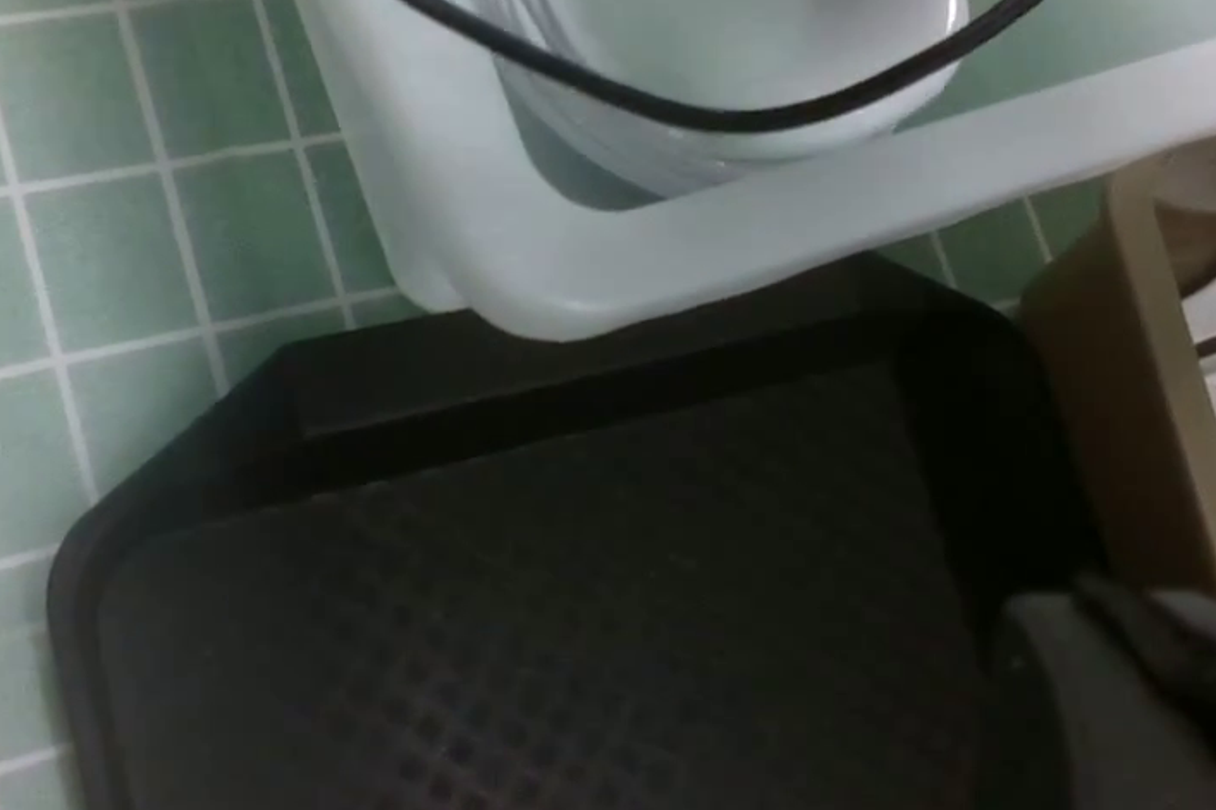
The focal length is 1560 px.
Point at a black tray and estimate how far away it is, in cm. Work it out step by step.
Position in the image: (523, 616)
Endpoints: (52, 578), (1072, 578)
Size in the image = 1072 - 52 = 1020 px
Actual size ≈ 30.0 cm
Distance = focal length * actual size / size in the image = 1560 * 30.0 / 1020 = 45.9 cm
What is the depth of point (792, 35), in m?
0.454
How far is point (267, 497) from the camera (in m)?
0.410
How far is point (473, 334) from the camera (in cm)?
41.3
